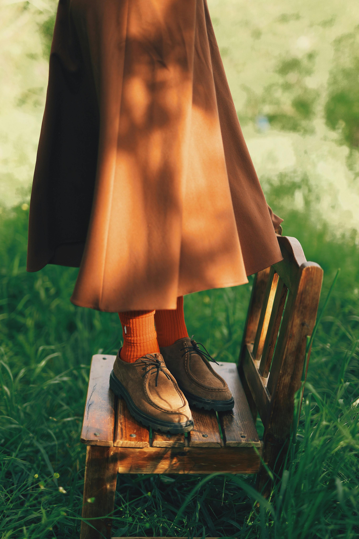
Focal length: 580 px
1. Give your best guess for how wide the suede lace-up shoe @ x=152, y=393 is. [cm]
about 11.4 cm
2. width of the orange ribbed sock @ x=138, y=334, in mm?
about 72 mm
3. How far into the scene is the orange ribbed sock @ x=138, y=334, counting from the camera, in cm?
about 124.4 cm
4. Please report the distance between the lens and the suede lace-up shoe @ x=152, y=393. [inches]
about 46.3 in
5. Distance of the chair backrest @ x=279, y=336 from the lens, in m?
about 1.180 m
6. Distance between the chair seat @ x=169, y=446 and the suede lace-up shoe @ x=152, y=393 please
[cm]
about 11.1 cm
